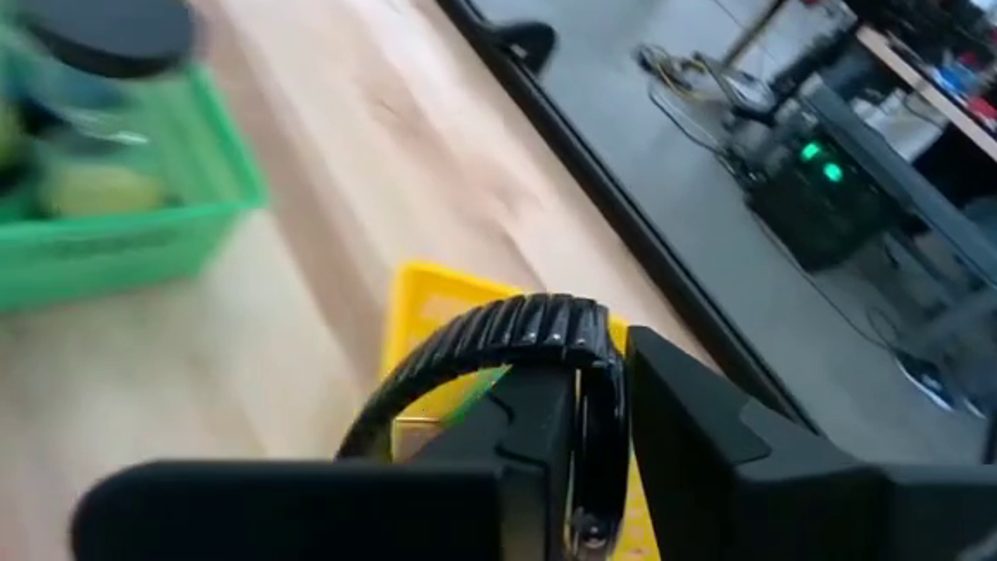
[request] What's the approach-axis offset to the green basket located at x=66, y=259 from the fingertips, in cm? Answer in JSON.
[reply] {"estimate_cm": 7.5}
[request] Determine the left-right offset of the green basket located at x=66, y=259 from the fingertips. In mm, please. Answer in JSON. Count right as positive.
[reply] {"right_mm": -170}
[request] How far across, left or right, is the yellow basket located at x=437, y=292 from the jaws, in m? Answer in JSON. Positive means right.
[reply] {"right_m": -0.056}
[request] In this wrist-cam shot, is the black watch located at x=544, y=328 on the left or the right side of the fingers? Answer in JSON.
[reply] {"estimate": "left"}
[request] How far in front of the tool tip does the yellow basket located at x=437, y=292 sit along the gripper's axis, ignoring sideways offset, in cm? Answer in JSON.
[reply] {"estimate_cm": 11.3}
